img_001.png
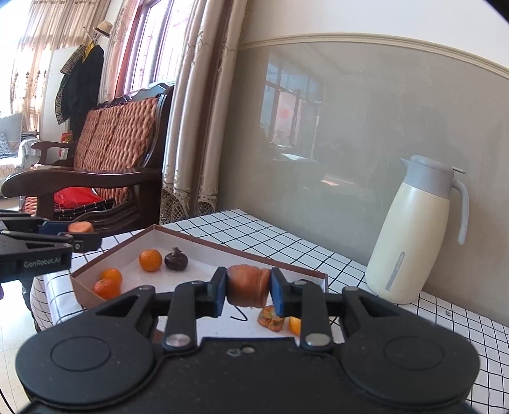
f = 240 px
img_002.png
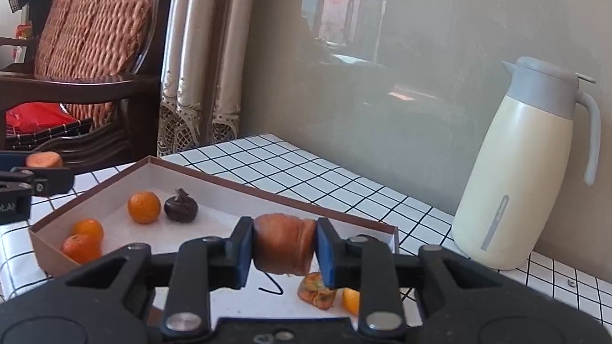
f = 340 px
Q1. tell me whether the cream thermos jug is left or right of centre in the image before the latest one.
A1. Right.

